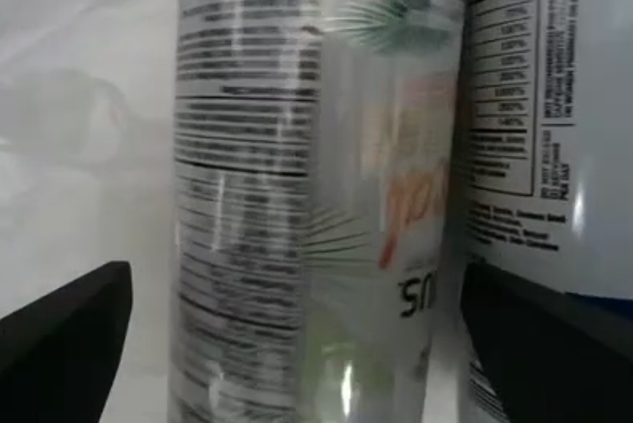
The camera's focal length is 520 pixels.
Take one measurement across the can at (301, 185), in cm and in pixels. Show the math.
Real size ≈ 4.8 cm
Edges: (177, 182), (445, 189)
Apparent size = √((445 − 177)² + (189 − 182)²) = 268 px
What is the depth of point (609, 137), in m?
0.086
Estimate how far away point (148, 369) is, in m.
0.152
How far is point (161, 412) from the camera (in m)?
0.155
